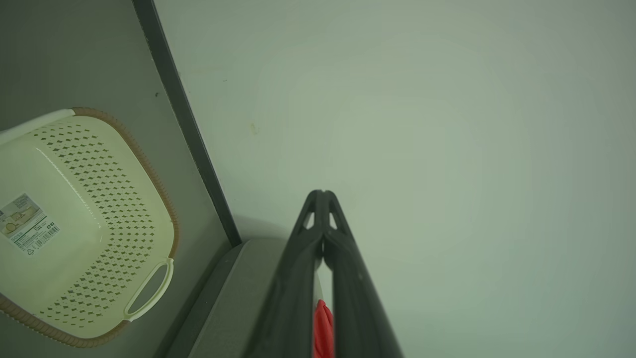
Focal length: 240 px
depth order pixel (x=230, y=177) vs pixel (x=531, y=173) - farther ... pixel (x=230, y=177)
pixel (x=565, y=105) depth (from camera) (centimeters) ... 36.7
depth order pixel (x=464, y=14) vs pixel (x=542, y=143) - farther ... pixel (x=542, y=143)
